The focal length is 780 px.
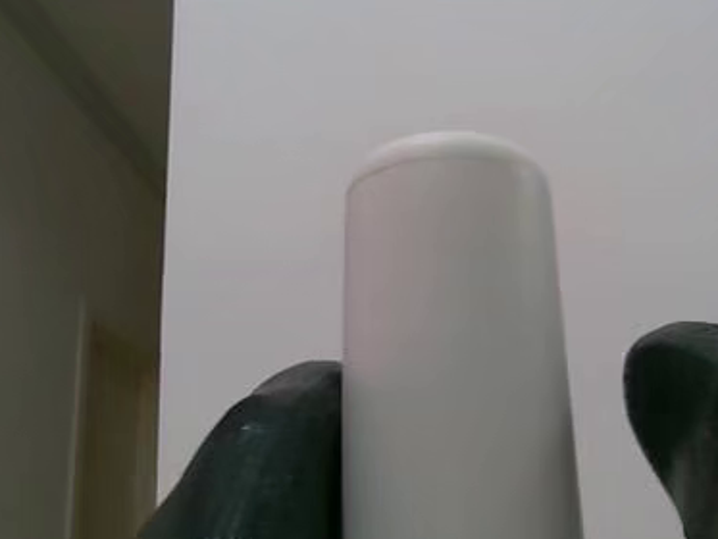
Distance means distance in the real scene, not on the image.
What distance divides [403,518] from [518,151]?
47mm

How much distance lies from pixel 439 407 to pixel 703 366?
0.091ft

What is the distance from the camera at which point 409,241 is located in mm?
90

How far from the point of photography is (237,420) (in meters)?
0.077

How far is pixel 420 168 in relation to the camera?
0.303ft

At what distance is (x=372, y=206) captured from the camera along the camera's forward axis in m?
0.093

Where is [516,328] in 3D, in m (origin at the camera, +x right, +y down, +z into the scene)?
(0.018, 0.007, 0.088)

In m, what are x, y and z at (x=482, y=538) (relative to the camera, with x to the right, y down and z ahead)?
(0.013, 0.028, 0.078)

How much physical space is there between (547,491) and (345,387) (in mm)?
25

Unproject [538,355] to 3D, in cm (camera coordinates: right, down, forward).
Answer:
(2.1, 1.0, 8.8)

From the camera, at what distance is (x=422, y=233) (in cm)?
9.0

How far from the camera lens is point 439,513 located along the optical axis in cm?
7.9

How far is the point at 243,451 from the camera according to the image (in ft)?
0.238

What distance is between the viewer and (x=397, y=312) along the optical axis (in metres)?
0.088

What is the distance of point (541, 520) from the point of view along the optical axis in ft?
0.261
